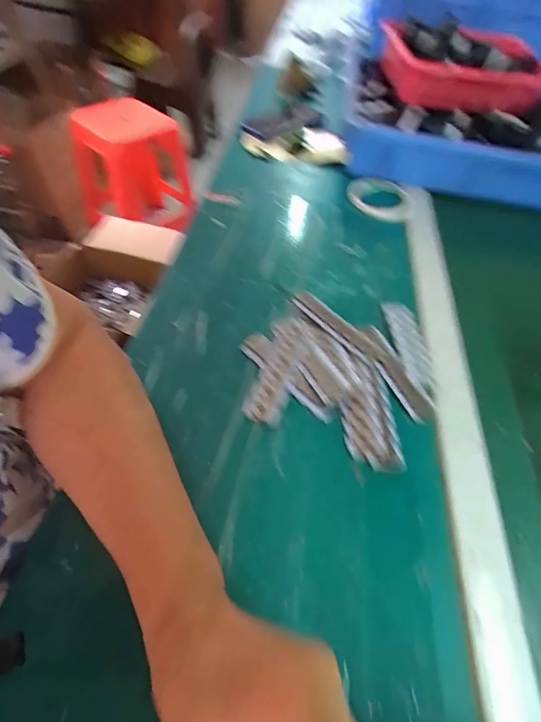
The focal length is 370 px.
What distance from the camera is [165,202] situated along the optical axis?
5.932 ft

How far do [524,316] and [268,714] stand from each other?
776 mm

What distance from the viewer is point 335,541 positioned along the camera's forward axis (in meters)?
0.272

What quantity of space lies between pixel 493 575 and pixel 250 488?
0.637 feet

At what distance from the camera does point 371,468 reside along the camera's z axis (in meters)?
0.305

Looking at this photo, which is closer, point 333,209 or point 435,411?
point 435,411

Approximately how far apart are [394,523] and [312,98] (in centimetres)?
88.8

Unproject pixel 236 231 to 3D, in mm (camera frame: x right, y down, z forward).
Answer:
(-46, -178, 512)

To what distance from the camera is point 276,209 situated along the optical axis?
54.3 cm

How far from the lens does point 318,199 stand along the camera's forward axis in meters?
0.582

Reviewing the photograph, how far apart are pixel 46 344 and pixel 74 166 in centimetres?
146.3

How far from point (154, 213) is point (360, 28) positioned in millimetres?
1210

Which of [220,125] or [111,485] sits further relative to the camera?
[220,125]

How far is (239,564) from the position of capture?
26.2 cm

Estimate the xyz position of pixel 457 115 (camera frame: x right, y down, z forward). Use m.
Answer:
(0.307, -0.404, 0.613)

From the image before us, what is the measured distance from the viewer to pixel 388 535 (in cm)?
27.5

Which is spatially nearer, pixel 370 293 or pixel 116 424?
pixel 116 424

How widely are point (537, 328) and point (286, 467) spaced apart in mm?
662

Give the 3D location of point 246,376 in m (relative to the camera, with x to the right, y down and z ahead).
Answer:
(-0.023, 0.014, 0.356)

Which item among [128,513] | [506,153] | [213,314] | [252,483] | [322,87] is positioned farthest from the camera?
[322,87]

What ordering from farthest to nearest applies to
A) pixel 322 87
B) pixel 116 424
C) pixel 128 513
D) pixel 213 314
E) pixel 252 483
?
1. pixel 322 87
2. pixel 213 314
3. pixel 252 483
4. pixel 116 424
5. pixel 128 513

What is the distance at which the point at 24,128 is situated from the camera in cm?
133.3

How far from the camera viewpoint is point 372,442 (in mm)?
316
